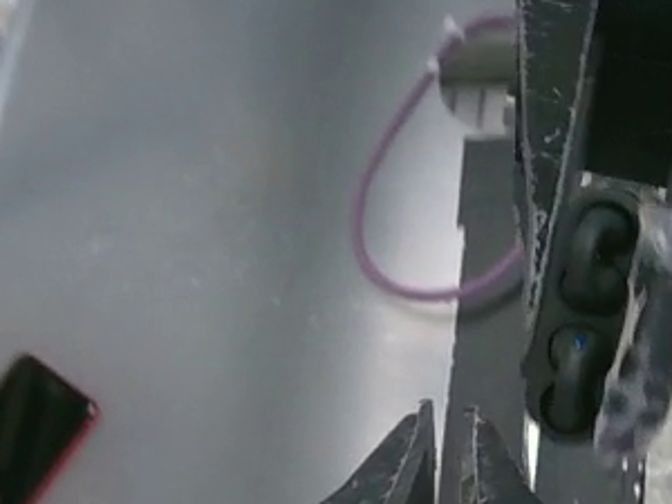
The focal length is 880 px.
> For this image, determine the depth of the surface at x=399, y=350.
A: 54.5 centimeters
B: 250.8 centimeters
C: 116.9 centimeters
D: 25.4 centimeters
A
> Could you tell me how far apart the surface at x=115, y=386 and the surface at x=359, y=361 really are?
A: 16.4 centimeters
B: 32.5 centimeters
C: 64.3 centimeters
A
> Is the surface at x=287, y=312 or is the surface at x=131, y=153 the farther one from the camera?
A: the surface at x=131, y=153
B: the surface at x=287, y=312
A
> How much distance separates the camera from the surface at x=420, y=106?
A: 61.0 centimeters
B: 42.9 centimeters
A
